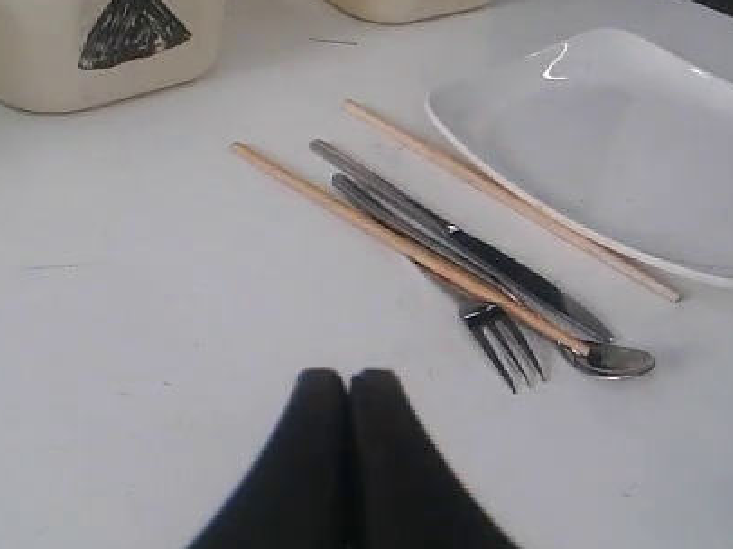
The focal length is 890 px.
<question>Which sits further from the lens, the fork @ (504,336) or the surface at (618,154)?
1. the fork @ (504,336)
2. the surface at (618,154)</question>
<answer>2</answer>
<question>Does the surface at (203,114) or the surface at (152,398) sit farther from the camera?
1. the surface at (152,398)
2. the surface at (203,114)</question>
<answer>2</answer>
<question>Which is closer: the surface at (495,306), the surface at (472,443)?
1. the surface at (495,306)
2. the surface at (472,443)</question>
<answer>2</answer>
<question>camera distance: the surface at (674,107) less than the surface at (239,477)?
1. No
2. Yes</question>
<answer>1</answer>
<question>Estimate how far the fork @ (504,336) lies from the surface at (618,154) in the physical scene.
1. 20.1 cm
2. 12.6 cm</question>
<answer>1</answer>
